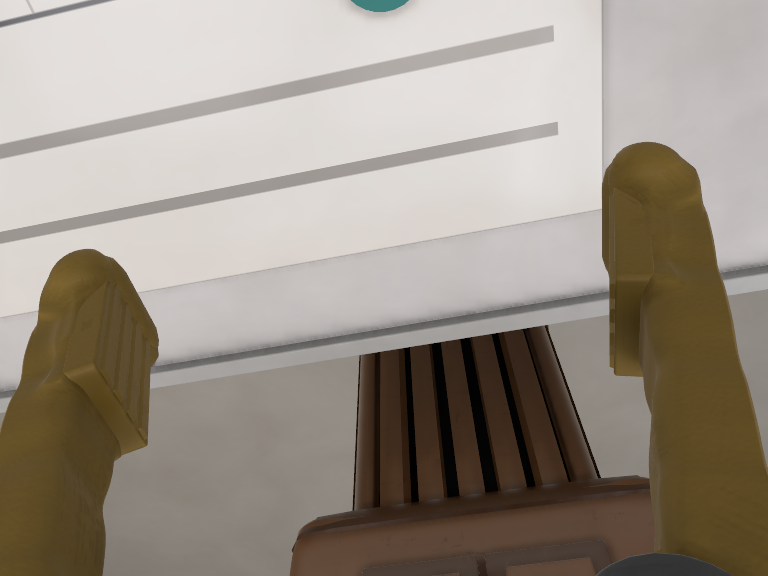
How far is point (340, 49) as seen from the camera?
0.409 meters

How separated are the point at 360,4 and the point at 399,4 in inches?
0.96

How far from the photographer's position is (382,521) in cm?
53.1

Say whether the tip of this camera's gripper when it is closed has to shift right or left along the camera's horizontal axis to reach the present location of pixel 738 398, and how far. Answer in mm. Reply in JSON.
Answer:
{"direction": "right", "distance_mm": 47}

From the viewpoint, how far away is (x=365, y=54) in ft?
1.347

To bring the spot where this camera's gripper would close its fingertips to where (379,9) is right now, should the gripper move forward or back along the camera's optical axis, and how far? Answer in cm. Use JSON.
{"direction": "forward", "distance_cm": 25.2}

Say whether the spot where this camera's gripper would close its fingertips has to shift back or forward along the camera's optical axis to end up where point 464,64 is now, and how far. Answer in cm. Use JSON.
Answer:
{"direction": "forward", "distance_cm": 27.9}

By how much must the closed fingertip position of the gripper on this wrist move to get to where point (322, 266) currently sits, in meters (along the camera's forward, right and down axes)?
(0.376, -0.046, -0.010)

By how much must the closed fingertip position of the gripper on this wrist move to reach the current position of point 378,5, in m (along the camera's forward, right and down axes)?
(0.250, 0.001, -0.169)

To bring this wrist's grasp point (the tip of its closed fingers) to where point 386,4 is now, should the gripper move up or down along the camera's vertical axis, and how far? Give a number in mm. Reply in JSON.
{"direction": "up", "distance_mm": 170}

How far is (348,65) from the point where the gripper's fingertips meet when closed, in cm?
31.4

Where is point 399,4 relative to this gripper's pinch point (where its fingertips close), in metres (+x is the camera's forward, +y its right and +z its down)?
(0.250, 0.014, -0.170)

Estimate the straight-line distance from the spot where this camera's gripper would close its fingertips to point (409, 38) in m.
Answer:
0.312

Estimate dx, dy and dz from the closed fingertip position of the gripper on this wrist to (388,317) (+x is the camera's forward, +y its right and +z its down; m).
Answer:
(0.408, 0.009, 0.034)

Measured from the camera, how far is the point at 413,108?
1.417ft

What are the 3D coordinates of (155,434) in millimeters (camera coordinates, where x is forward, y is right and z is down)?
(1780, -660, 423)

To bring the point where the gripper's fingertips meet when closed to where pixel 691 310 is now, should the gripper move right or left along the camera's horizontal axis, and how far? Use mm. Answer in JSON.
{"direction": "right", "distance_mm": 48}

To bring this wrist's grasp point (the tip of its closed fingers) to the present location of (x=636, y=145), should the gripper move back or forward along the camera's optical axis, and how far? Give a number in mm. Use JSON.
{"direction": "back", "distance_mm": 20}
